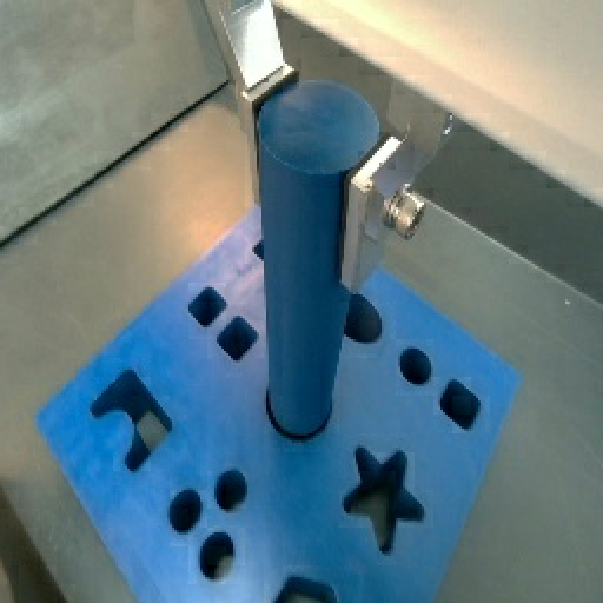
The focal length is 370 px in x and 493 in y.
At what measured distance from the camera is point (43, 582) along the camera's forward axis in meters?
0.21

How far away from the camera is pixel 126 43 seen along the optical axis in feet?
1.43

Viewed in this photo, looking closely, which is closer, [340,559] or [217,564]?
[340,559]

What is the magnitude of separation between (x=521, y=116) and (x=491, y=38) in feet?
0.04

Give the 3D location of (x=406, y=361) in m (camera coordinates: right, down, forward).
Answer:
(0.080, 0.032, 0.262)

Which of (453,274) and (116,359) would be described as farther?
(453,274)

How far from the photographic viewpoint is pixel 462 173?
365mm

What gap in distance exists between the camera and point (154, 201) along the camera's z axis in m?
0.40

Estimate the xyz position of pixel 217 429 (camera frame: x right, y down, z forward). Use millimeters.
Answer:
(-47, 59, 226)

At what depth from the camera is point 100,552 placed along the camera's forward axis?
0.23m

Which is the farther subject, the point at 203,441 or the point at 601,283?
the point at 601,283

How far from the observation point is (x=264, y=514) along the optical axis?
0.664ft

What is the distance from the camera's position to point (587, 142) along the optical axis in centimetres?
6.3

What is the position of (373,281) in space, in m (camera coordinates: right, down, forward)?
(0.061, -0.012, 0.285)

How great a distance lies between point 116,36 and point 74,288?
244 millimetres

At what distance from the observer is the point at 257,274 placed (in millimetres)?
287

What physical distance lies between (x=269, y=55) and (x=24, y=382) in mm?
289

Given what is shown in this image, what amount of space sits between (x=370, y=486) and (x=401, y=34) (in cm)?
21.3

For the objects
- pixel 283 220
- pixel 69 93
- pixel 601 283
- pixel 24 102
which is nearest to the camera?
pixel 283 220

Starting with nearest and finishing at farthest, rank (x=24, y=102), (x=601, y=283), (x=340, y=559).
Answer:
(x=340, y=559) < (x=601, y=283) < (x=24, y=102)

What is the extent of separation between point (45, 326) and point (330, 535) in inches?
10.83

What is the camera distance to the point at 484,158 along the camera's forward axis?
0.34 metres

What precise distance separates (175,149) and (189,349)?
0.26m
